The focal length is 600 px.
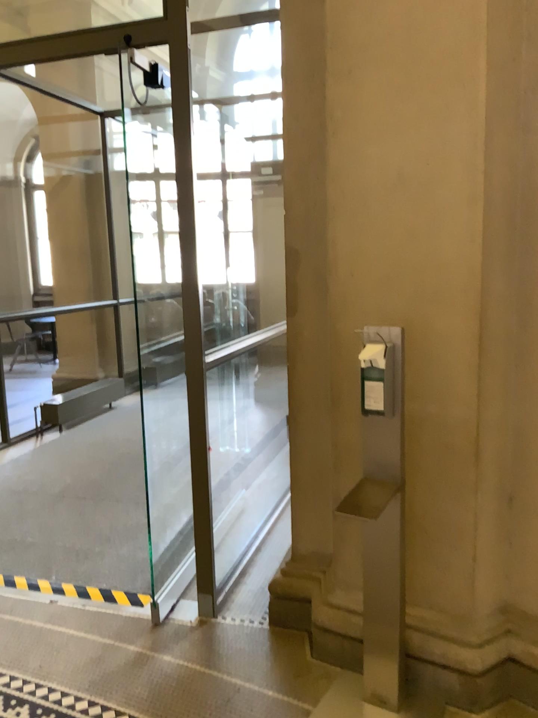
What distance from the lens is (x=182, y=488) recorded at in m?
4.17

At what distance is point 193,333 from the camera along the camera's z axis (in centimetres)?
253

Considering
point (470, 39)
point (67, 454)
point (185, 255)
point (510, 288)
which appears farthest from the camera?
point (67, 454)

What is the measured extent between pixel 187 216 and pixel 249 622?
69.8 inches

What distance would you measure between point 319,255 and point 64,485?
2.87 metres

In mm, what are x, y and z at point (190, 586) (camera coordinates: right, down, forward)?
(-384, 1106, 2902)

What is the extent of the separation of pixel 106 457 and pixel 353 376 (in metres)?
3.26

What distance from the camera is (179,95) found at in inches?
94.3

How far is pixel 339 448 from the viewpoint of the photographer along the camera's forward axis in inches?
91.7

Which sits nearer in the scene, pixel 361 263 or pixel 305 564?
pixel 361 263

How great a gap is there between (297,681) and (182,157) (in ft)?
6.83

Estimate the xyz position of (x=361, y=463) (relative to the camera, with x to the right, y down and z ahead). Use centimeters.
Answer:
(31, 36, 204)

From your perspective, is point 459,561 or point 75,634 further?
point 75,634

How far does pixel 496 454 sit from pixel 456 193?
90 centimetres

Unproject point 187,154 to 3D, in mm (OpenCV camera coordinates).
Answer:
(-332, -815, 2422)

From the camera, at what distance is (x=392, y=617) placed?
6.73ft

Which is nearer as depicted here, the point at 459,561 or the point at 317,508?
the point at 459,561

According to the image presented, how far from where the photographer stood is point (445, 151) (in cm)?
194

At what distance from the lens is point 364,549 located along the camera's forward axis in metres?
2.03

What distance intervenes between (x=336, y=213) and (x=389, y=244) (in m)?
0.23

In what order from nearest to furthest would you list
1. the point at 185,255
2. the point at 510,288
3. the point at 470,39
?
the point at 470,39 → the point at 510,288 → the point at 185,255

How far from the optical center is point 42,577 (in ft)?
10.0

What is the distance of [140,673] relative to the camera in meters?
2.33
